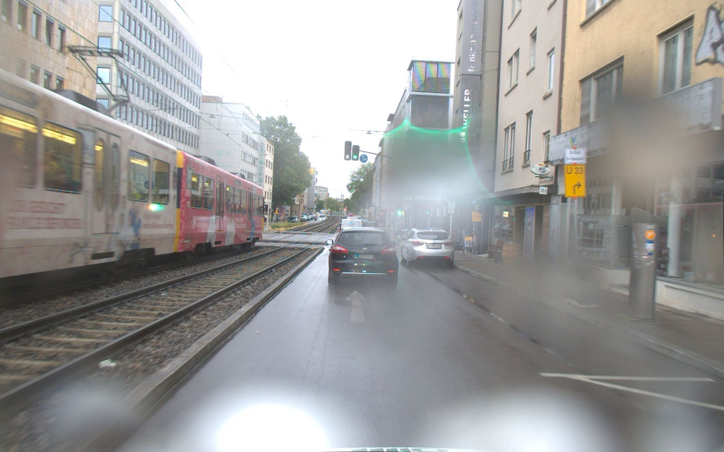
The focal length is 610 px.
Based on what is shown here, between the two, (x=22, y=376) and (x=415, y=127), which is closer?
(x=22, y=376)

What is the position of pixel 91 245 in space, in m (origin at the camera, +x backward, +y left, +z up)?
(-11.94, 5.43, -0.44)

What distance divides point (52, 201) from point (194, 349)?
5.30 metres

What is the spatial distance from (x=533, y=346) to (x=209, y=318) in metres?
5.04

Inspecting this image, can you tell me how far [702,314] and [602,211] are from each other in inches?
266

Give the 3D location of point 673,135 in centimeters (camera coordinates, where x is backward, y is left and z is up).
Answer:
(-1100, -552, 151)

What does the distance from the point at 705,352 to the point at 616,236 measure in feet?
29.9

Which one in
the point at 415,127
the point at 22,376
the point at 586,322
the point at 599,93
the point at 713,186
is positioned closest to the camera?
the point at 22,376

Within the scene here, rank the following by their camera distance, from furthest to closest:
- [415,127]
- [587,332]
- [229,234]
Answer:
[415,127]
[229,234]
[587,332]

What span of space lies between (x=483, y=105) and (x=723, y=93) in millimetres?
21104

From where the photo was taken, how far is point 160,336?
8189 mm

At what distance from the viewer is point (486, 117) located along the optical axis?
3023 cm

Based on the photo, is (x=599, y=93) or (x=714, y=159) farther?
(x=599, y=93)

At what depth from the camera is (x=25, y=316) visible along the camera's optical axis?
30.2 feet

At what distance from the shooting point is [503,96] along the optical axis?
2908cm

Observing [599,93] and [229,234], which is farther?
[229,234]

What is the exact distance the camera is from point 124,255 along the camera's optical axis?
13.8 meters

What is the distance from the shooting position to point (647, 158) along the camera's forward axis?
13332 mm

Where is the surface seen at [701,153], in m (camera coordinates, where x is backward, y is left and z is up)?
(-11.29, -6.18, 1.21)

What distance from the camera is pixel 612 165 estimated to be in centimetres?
1508

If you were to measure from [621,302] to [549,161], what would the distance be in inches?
246

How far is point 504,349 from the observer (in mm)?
7966

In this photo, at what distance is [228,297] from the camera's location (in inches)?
512
